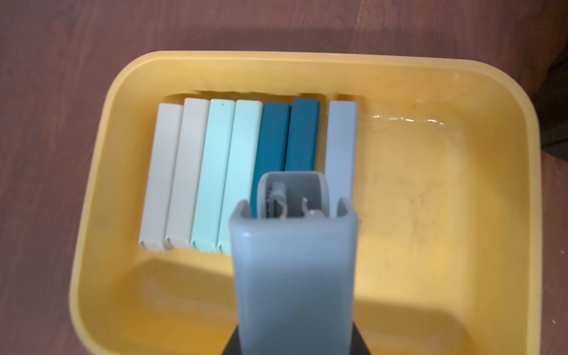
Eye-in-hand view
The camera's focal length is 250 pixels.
Question: Between pixel <467, 263> and pixel <454, 31>, which is further from where the shot was taken?
Answer: Pixel <454, 31>

Question: Depth reading at pixel <561, 37>? Spell it out.
Answer: Twenty-four centimetres

Question: Work out how far pixel <397, 60> is from the camera's viewpoint. Spell it out.
Answer: Nineteen centimetres

